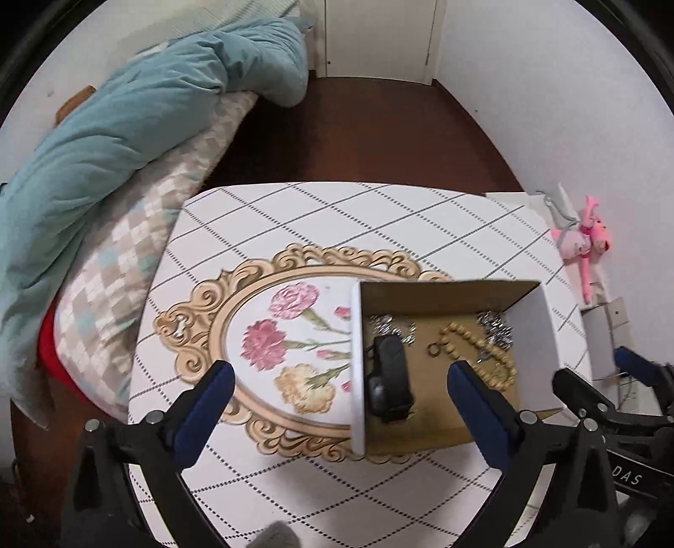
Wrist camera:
Tell me if the spot at (259, 227) is nearer to the camera than 49 centimeters.
Yes
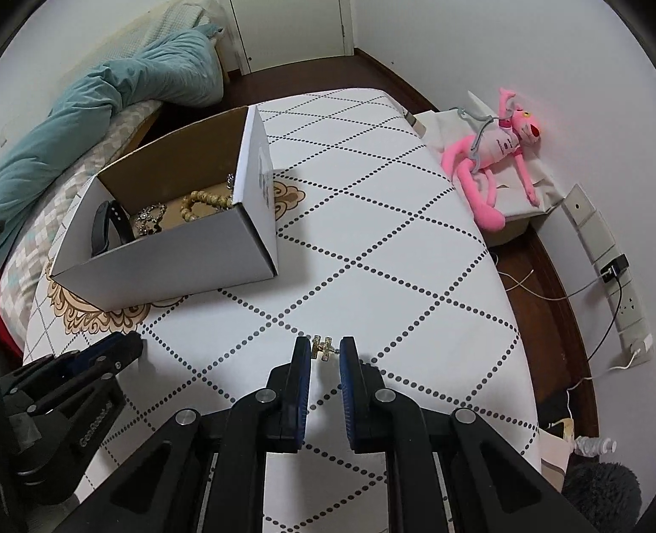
Tell me if the spot at (385, 280) is nearer to the camera than 31 centimeters.
Yes
